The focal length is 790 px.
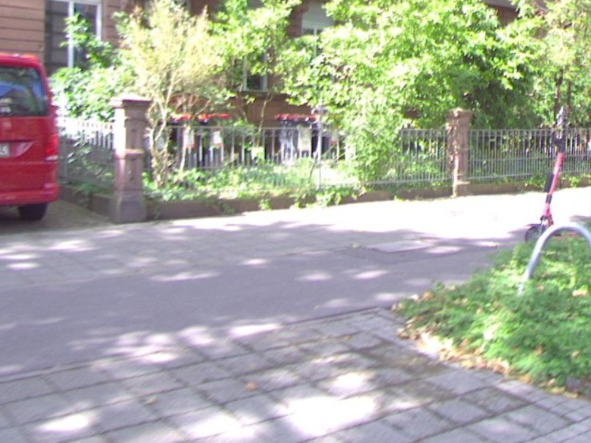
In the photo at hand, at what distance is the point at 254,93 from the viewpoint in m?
16.0

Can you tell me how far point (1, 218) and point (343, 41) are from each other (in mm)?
5660

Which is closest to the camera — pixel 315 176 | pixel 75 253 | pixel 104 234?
pixel 75 253

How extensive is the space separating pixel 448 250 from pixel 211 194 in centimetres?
373

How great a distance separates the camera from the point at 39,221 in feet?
31.9

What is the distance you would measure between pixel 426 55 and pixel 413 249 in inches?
208

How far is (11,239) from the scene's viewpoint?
858 centimetres

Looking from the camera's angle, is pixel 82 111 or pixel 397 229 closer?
pixel 397 229

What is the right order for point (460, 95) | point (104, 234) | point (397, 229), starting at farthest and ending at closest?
point (460, 95) > point (397, 229) > point (104, 234)

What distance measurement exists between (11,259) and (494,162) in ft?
33.5

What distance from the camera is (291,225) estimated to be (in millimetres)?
9645

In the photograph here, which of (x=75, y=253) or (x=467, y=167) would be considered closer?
(x=75, y=253)

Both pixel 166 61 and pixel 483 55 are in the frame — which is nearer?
pixel 166 61

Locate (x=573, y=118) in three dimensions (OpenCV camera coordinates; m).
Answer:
(6.63, -2.34, 18.03)

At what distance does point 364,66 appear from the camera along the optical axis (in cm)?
1307

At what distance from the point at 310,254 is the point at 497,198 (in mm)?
5826

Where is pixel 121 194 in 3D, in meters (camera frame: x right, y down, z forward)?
(-2.08, -0.32, 9.85)

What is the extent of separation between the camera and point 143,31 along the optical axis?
35.7ft

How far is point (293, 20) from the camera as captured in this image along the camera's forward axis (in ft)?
58.1

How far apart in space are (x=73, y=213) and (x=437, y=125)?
5990mm

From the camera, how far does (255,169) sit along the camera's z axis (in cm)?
1302

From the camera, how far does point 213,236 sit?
8.85 meters

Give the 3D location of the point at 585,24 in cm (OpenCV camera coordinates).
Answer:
(586, -380, 1506)
